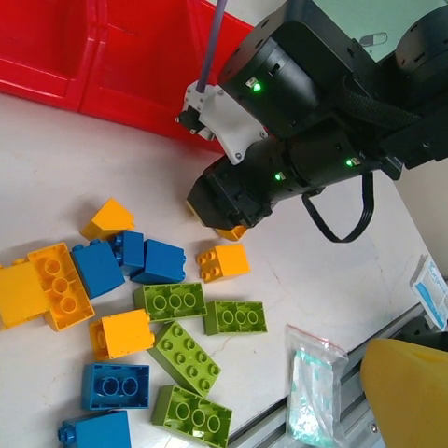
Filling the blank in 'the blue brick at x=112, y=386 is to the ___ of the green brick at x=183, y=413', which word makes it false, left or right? right
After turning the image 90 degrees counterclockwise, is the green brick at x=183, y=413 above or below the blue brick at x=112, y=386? above
